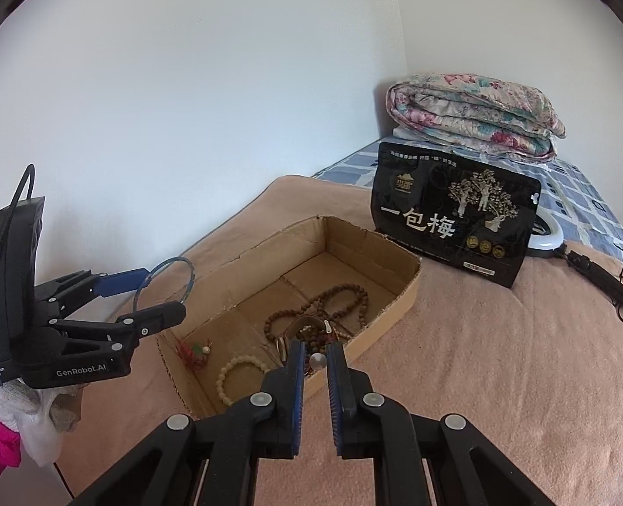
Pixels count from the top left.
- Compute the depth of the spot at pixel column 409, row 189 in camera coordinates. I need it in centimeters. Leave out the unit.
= 35.1
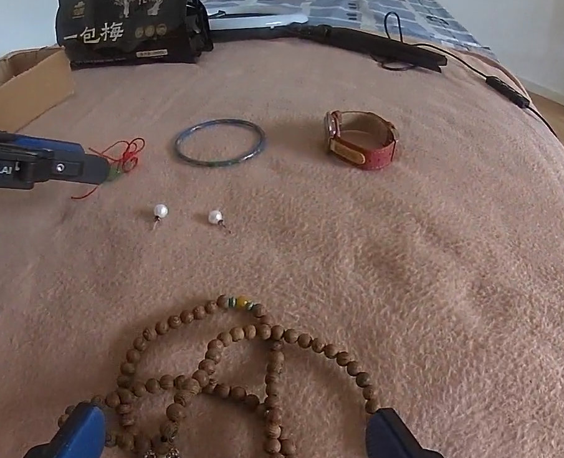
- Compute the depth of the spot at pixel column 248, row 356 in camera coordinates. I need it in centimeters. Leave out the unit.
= 16.5
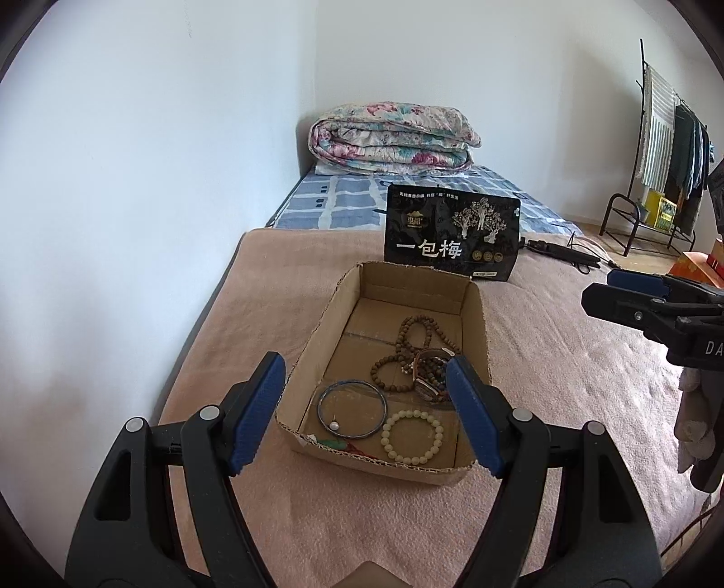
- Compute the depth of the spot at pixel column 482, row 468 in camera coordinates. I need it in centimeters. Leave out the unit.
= 20.9
